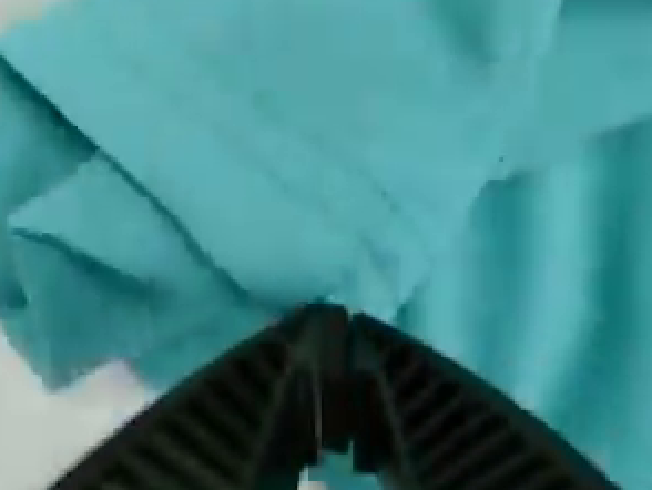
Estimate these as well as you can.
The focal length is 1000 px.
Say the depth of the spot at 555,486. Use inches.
about 3.8 inches
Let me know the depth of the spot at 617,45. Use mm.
about 166 millimetres
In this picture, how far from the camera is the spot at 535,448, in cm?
about 10.2 centimetres
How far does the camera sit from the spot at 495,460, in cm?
about 10.2 centimetres
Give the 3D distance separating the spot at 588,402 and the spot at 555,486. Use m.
about 0.093 metres
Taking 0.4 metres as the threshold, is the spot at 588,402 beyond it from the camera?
nope
